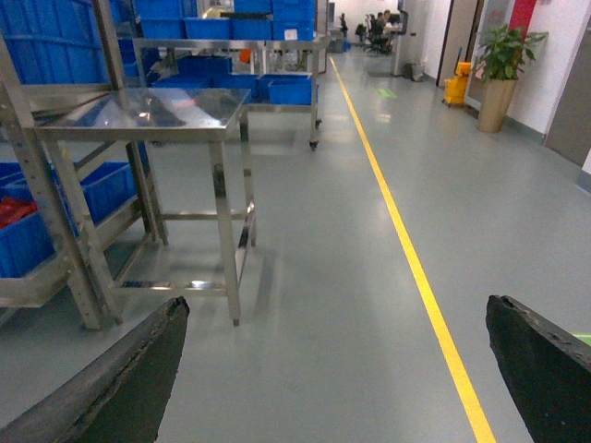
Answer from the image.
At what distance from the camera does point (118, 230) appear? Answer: Point (118, 230) sits 5 ft from the camera.
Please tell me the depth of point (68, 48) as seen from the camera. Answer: The z-distance from the camera to point (68, 48) is 4 ft.
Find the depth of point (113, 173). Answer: From where the picture was taken, point (113, 173) is about 6 ft away.
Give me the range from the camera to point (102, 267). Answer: As far as I can tell, point (102, 267) is 4 ft from the camera.
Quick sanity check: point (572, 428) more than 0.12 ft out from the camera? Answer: Yes
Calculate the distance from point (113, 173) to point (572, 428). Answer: Point (113, 173) and point (572, 428) are 6 ft apart.
